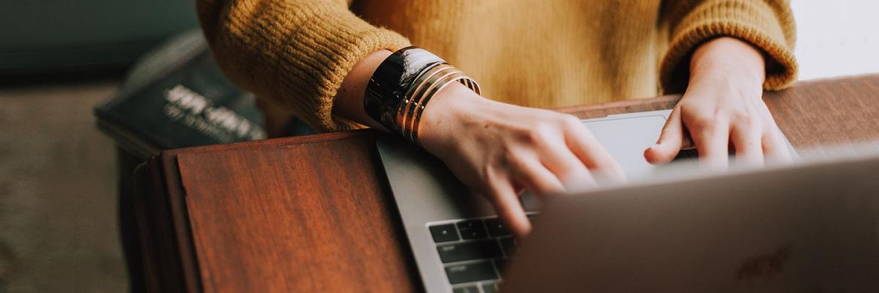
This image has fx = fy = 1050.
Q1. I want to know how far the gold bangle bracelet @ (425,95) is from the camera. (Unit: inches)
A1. About 26.2 inches.

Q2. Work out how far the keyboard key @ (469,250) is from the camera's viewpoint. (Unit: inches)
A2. Close to 23.2 inches.

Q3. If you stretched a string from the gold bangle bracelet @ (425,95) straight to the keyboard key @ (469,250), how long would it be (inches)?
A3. Just about 4.7 inches.

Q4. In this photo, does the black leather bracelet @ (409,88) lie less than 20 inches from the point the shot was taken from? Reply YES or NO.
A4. NO

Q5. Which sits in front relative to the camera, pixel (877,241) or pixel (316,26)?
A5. Closer: pixel (877,241)

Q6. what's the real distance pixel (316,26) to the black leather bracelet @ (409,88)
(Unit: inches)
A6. They're about 3.3 inches apart.

